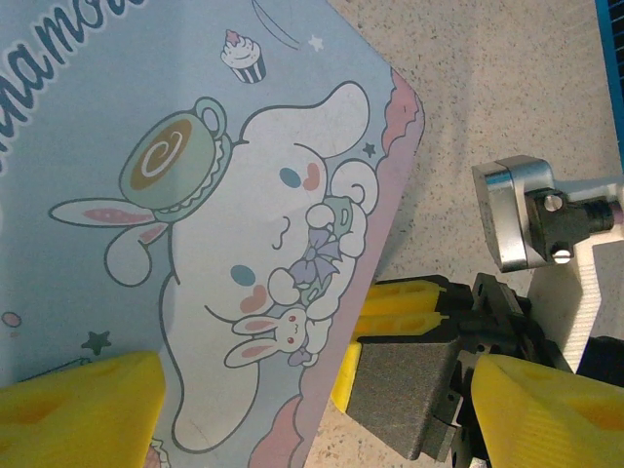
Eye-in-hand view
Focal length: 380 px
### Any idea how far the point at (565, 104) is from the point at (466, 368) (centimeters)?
Best guess: 36.9cm.

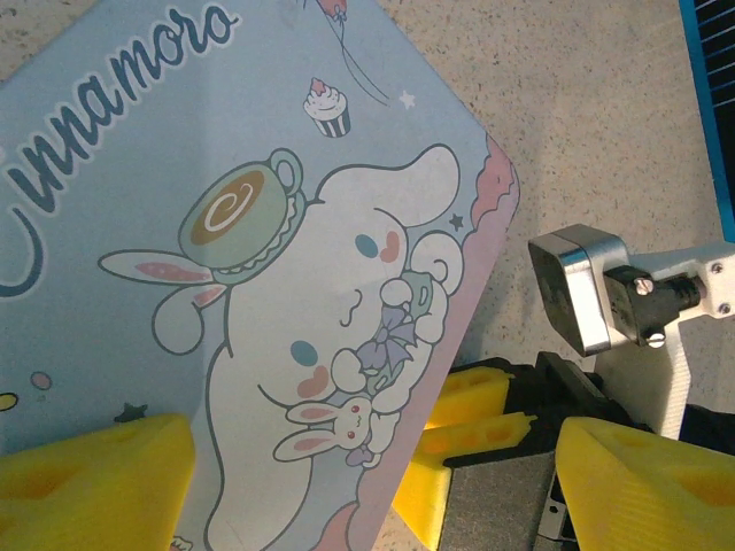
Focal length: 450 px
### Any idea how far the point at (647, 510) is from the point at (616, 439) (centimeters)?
Best guess: 1.5cm.

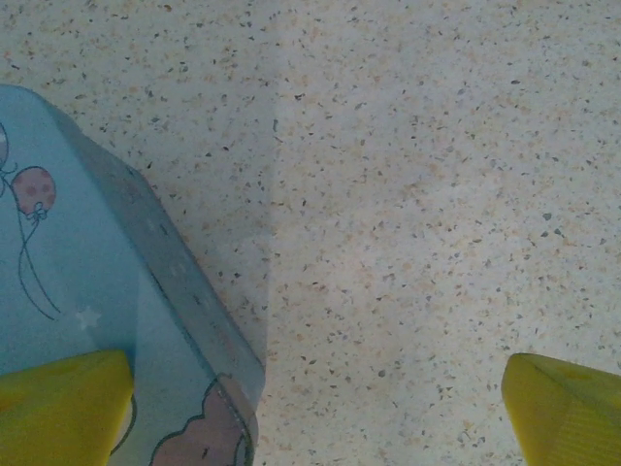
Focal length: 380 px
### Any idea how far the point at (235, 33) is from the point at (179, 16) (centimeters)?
Best guess: 3.0cm.

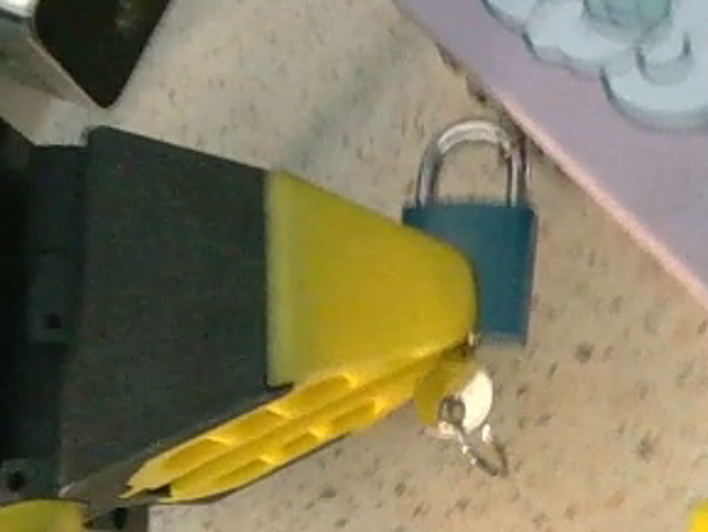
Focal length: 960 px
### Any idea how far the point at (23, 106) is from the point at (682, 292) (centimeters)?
Best guess: 14.9cm.

